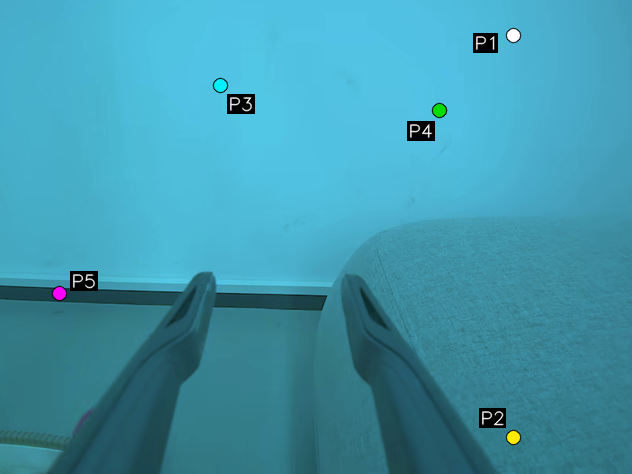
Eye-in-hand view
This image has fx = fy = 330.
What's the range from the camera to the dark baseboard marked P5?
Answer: 24.3 inches
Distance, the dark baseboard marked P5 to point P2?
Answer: 31.2 inches
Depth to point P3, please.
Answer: 18.0 inches
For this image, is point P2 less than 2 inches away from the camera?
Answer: no
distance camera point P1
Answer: 17.9 inches
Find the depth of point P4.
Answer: 19.6 inches
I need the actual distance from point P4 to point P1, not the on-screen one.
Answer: 4.8 inches
